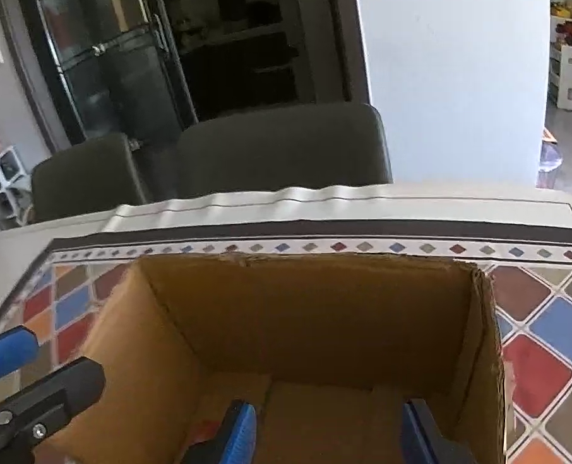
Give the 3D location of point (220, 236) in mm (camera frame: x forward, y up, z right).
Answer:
(554, -5, -93)

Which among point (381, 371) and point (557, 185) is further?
point (557, 185)

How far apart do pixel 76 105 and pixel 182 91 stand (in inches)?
25.68

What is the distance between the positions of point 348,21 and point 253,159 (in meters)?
0.73

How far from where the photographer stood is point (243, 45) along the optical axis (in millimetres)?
3074

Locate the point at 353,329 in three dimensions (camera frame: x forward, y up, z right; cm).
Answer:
(24.7, -6.4, 4.4)

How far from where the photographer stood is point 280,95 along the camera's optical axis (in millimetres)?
3255

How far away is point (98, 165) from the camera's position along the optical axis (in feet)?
2.75

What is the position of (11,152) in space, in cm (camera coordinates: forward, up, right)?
(173.1, 51.0, -150.5)

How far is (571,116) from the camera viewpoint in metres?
2.50

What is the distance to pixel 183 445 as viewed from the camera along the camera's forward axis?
0.29 metres

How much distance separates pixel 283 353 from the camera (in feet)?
0.95

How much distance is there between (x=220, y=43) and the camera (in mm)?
3090

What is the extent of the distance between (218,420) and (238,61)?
332.9 cm

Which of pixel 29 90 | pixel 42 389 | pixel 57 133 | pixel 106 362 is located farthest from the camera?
pixel 57 133

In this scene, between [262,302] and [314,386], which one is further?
[314,386]

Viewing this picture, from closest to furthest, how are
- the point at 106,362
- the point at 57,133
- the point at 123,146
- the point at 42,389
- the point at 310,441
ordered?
the point at 42,389 < the point at 106,362 < the point at 310,441 < the point at 123,146 < the point at 57,133

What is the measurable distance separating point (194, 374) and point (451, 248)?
12.42 inches

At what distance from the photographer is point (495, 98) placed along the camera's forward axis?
1.09m

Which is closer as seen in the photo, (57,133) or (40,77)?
(40,77)

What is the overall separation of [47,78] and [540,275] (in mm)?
2070

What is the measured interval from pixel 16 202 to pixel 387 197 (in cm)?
203.2

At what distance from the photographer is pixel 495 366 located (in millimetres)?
144
